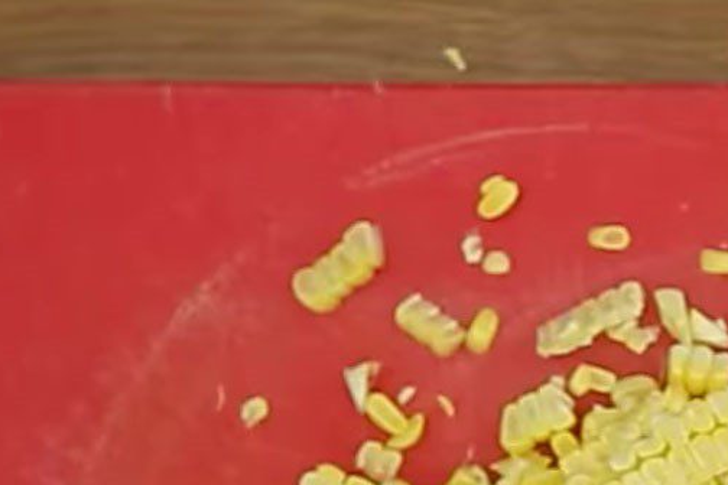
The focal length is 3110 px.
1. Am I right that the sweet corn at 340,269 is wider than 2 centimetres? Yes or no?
No.
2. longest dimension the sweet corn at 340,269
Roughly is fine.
2 centimetres.
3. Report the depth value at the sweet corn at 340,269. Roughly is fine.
59 centimetres.
